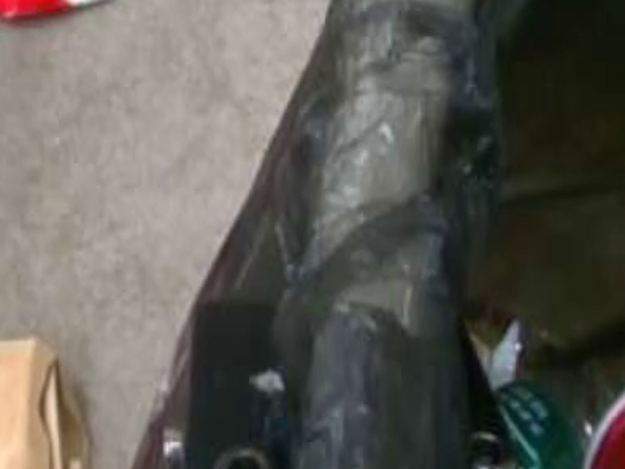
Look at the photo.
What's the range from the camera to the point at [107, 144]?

around 598 mm

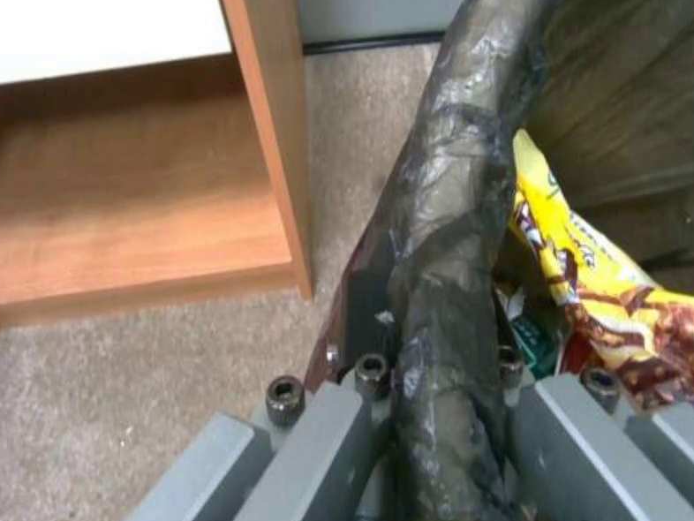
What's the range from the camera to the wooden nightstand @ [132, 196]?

around 496 mm

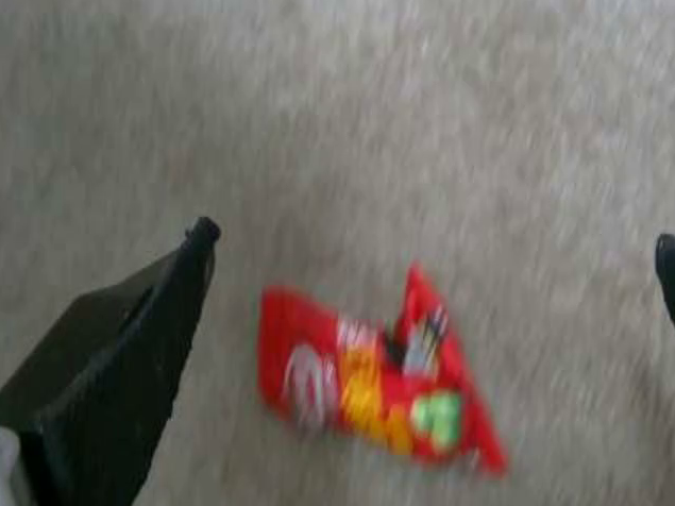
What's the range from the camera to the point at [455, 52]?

around 183 mm

